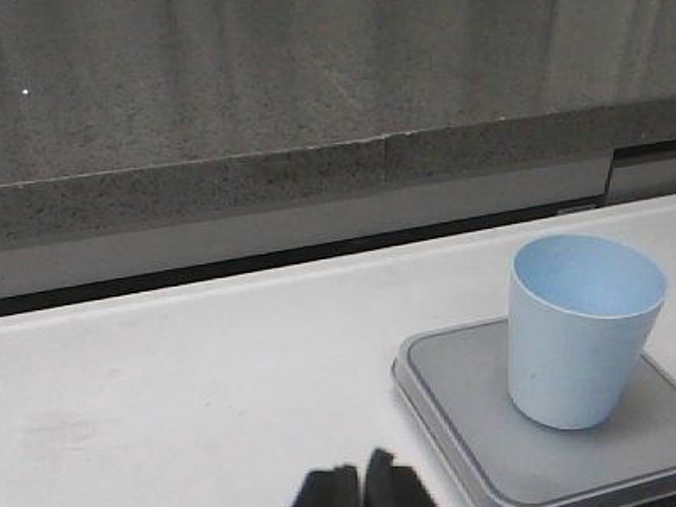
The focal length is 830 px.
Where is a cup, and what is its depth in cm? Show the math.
Location: (588, 292)
Endpoints: (577, 427), (592, 236)
Size in the image = √((592 − 577)² + (427 − 236)²) = 192 px
Actual size ≈ 10.0 cm
Distance from the camera = focal length × actual size ÷ size in the image = 830 × 10.0 ÷ 192 = 43.2 cm
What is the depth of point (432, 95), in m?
0.65
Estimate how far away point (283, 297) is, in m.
0.60
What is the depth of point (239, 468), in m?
0.46
